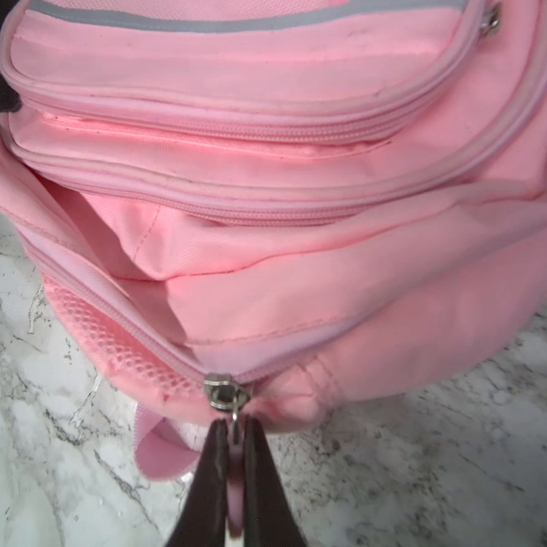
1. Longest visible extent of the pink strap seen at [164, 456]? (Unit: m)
0.029
